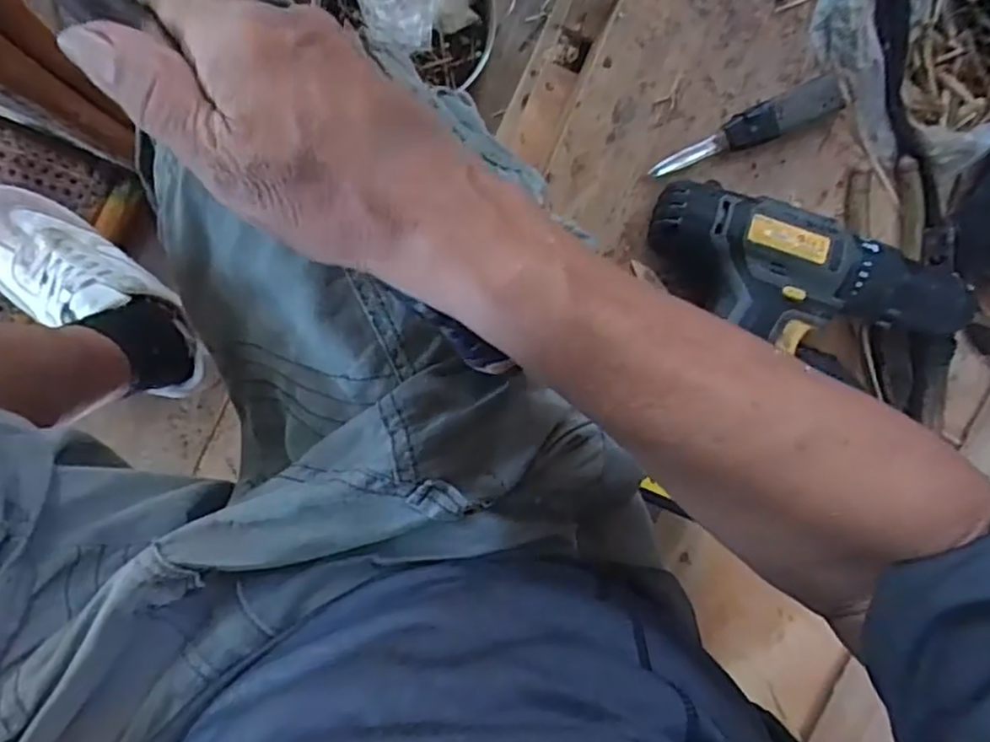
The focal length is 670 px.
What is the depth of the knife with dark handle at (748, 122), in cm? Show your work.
Edges: (648, 175), (839, 88)
True size ~ 13.7 cm
Apparent size = sqrt((839 - 648)**2 + (175 - 88)**2) = 210 px
Distance from the camera = focal length * true size / apparent size = 670 * 13.7 / 210 = 43.7 cm
